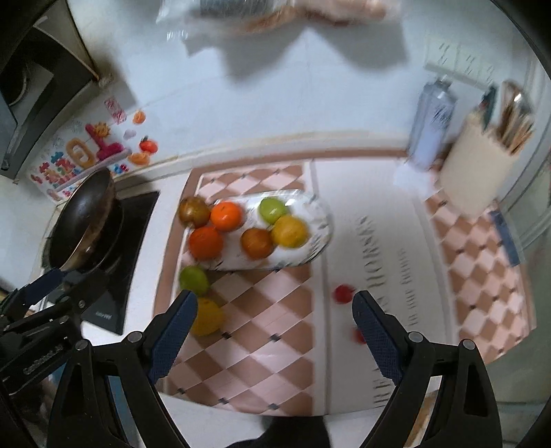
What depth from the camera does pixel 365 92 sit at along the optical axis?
1.170ft

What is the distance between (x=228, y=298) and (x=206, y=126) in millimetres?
393

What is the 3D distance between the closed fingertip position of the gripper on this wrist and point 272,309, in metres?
0.22

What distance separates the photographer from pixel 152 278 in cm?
40.2

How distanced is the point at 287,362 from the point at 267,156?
46.1 centimetres

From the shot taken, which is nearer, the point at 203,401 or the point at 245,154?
the point at 203,401

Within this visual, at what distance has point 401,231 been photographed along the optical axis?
36.2 cm

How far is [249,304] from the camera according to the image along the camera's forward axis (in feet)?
1.13

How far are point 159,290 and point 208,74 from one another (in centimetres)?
45.7

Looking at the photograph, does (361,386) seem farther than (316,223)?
No

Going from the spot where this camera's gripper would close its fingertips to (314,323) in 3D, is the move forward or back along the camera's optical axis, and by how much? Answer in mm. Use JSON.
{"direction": "forward", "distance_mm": 183}

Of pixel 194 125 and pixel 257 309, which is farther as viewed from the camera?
pixel 194 125

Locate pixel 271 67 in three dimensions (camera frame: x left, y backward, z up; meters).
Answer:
(0.005, -0.324, 0.326)

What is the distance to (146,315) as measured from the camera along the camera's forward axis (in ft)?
1.18

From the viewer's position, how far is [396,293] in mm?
308

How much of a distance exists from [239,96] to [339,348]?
0.51 metres

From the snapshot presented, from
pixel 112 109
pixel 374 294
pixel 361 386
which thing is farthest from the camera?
pixel 112 109

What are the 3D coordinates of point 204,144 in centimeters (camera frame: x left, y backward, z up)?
(18.0, -49.8, 23.3)

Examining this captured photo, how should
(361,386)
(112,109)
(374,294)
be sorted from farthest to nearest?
(112,109)
(374,294)
(361,386)

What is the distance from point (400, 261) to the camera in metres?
0.33

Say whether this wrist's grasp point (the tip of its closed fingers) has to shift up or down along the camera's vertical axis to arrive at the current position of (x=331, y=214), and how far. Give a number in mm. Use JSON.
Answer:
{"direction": "up", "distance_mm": 75}

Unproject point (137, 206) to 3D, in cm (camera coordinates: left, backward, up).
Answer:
(39.6, -52.1, 7.8)

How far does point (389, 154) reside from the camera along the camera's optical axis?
46.5cm

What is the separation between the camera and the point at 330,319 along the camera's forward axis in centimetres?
31.1

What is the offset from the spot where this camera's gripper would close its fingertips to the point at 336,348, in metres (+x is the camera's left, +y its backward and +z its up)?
(-0.096, -0.157, -0.141)

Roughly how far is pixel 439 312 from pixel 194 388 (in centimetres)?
45.0

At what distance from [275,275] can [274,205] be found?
12.1 cm
